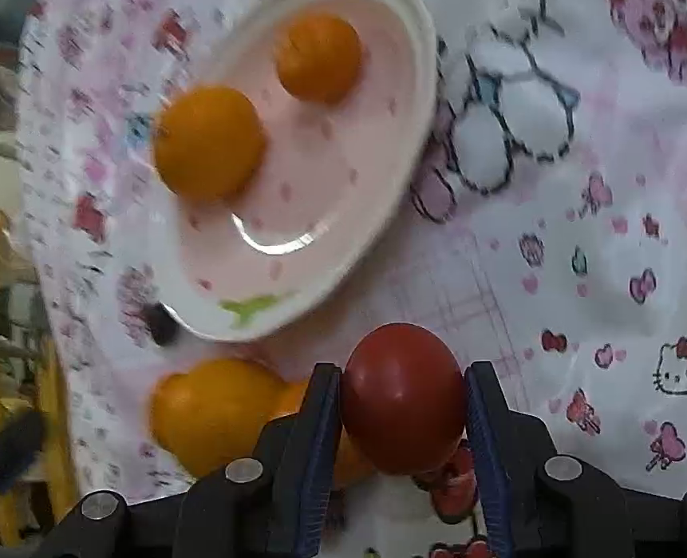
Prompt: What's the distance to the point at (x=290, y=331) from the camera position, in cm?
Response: 22.3 centimeters, roughly.

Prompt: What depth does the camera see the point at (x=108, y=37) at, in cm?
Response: I'd say 42.4 centimeters.

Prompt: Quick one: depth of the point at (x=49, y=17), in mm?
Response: Roughly 437 millimeters from the viewpoint.

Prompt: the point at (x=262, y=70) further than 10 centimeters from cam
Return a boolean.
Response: True

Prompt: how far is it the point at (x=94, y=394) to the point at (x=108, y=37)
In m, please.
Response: 0.351 meters

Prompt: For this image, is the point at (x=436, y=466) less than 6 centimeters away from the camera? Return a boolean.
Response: False

